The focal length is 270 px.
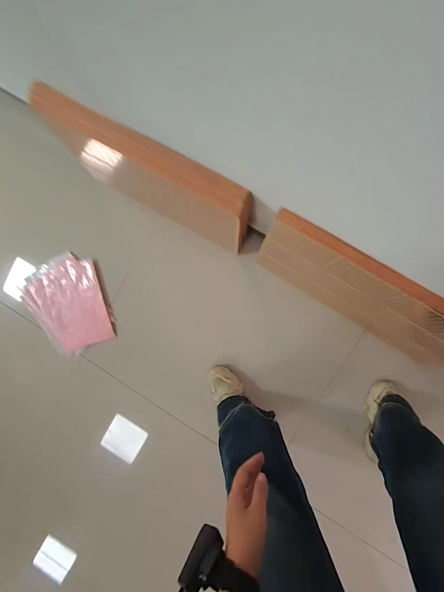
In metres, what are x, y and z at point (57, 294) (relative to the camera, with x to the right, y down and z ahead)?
(-0.577, -0.007, 0.931)

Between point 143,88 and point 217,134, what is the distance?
194 mm

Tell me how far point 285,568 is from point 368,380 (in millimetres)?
585

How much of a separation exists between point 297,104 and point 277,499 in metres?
0.88

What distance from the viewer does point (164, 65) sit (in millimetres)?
610

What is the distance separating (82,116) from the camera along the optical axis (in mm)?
593

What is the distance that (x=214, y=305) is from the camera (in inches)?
27.79

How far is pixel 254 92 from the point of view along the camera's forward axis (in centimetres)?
64.8

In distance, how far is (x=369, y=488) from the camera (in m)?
0.81

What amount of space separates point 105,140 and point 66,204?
4.034 feet

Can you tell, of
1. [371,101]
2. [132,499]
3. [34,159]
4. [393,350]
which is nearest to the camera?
[371,101]

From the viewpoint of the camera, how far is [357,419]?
0.87 meters

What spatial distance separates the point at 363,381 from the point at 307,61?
2.954ft

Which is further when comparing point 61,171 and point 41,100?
point 61,171

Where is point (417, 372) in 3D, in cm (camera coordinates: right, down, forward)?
(61.3, 24.0, 83.5)

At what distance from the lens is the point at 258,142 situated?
2.274 ft

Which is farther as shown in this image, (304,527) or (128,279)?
(128,279)

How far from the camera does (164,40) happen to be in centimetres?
59.0

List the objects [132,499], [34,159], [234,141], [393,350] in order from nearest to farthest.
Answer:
1. [234,141]
2. [393,350]
3. [34,159]
4. [132,499]

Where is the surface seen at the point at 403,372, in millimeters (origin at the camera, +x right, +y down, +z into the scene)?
(571, 241, 837)

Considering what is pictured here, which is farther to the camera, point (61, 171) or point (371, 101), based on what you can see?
point (61, 171)

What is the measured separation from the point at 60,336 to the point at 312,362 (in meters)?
0.89

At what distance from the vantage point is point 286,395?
921 mm
